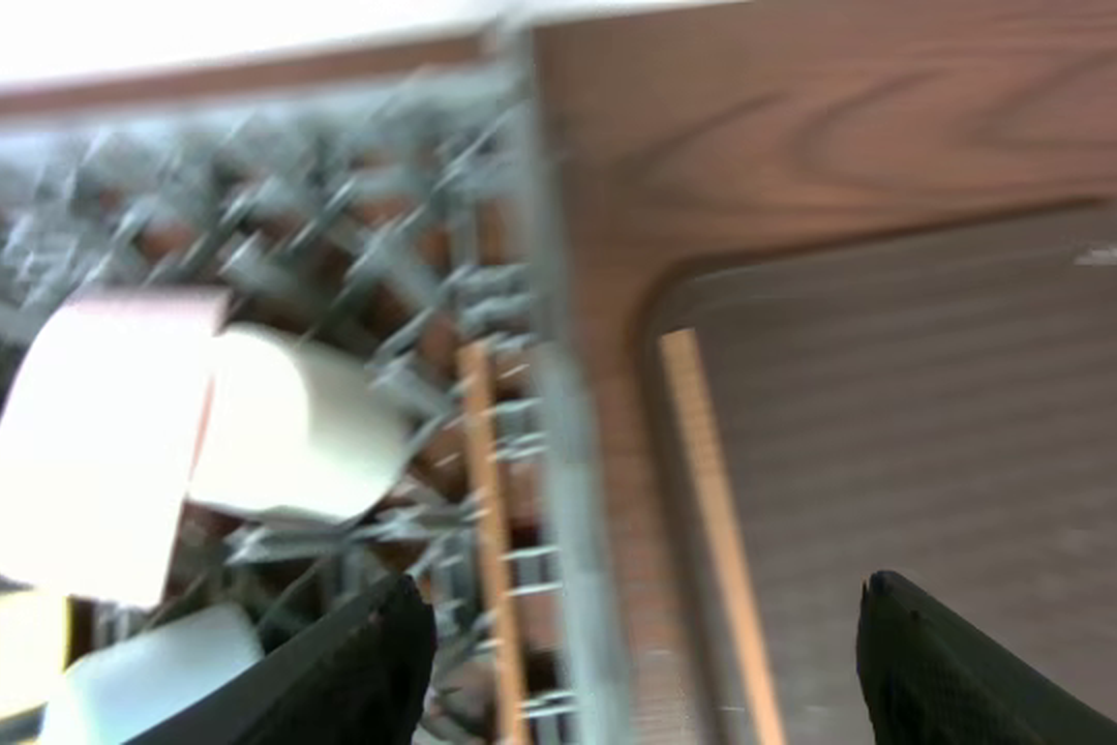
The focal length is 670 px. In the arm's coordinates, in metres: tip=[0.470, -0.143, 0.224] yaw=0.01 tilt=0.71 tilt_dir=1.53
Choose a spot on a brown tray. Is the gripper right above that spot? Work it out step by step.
Brown tray: pixel (985, 441)
Going straight down, the gripper lands at: (612, 568)
Error right in the picture ≈ 0.181 m
Error up in the picture ≈ 0.060 m
Picture right, in the arm's axes = (cos(yaw), sin(yaw)) = (cos(0.01), sin(0.01)) = (1.000, 0.010)
Picture up, in the arm's axes = (-sin(yaw), cos(yaw)) = (-0.010, 1.000)
Move = error right · picture right + error up · picture up = 0.181 · (1.000, 0.010) + 0.060 · (-0.010, 1.000) = (0.180, 0.062) m
New position = tip + move = (0.470, -0.143) + (0.180, 0.062) = (0.650, -0.081) m
Distance to move = √(0.180² + 0.062²) = 0.190 m
Lined up (within 0.02 m)? 0.190 ≥ 0.02, so no
